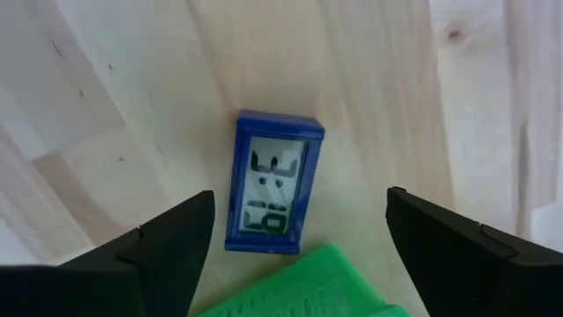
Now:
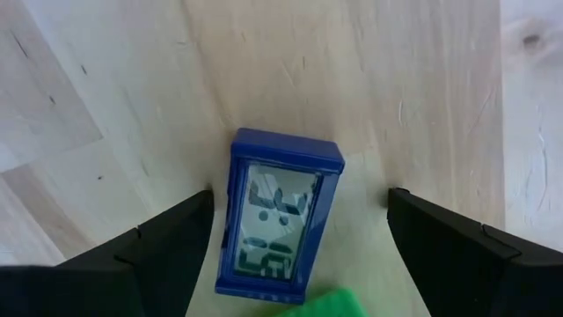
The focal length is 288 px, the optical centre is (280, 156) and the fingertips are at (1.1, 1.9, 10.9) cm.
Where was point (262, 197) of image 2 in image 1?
[261, 164]
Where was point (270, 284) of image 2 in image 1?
[270, 239]
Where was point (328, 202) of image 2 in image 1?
[314, 166]
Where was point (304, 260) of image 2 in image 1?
[297, 216]
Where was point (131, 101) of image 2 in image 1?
[150, 92]
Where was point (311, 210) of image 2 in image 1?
[301, 172]
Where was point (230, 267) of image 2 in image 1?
[237, 227]
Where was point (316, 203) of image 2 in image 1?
[304, 167]
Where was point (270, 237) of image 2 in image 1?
[268, 198]
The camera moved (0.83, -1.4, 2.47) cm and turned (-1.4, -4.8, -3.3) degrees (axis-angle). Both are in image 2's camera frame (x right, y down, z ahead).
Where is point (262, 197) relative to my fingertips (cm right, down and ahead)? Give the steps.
Same point in image 1: (261, 164)
Lens distortion: small
Without the rotation = (261, 164) rotated by (1.4, 4.8, 3.3) degrees = (285, 157)
Parallax in y = 157 − 197 = -40 px
Pixels from centre = 157 − 156 = 1 px
Depth = (focal length × move down − pixels from centre × move ahead) / parallax = (288 × (-1.4) − 1 × 2.47) / (-40) = (-403.2 − 2.47) / (-40) = -405.67 / (-40) = 10.1 cm
Right of the camera = (x − centre x) × depth / focal length = (262 − 280) × 10.1 / 288 = -0.6 cm
Down from the camera = (y − centre y) × depth / focal length = (197 − 156) × 10.1 / 288 = 1.4 cm
From the fingertips = (right, down, depth) − fingertips = (-0.6, 1.4, 10.1) − (1.1, 1.9, 10.9) = (-1.7, -0.5, -0.8) cm
If I closed now, would that point be between the fingertips? yes
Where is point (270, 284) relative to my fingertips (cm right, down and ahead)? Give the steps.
Same point in image 1: (270, 239)
Lens distortion: small
Without the rotation = (270, 239) rotated by (1.4, 4.8, 3.3) degrees = (290, 231)
Parallax in y = 231 − 284 = -53 px
Pixels from centre = 231 − 156 = 75 px
Depth = (focal length × move down − pixels from centre × move ahead) / parallax = (288 × (-1.4) − 75 × 2.47) / (-53) = (-403.2 − 185.25) / (-53) = -588.45 / (-53) = 11.1 cm
Right of the camera = (x − centre x) × depth / focal length = (270 − 280) × 11.1 / 288 = -0.4 cm
Down from the camera = (y − centre y) × depth / focal length = (284 − 156) × 11.1 / 288 = 4.9 cm
From the fingertips = (right, down, depth) − fingertips = (-0.4, 4.9, 11.1) − (1.1, 1.9, 10.9) = (-1.5, 3.0, 0.2) cm
If I closed now, would that point be between the fingertips? no
